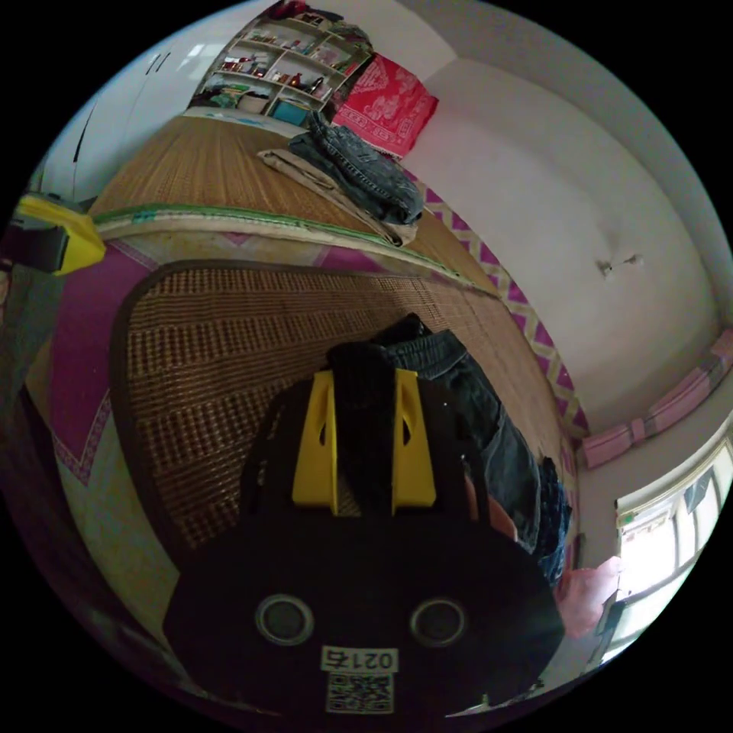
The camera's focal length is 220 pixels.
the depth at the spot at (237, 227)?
30.7 centimeters
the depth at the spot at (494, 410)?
37.6 centimeters
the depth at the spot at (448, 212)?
208.6 centimeters
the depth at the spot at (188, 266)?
21.9 centimeters
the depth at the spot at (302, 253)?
38.6 centimeters
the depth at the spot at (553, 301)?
166.5 centimeters
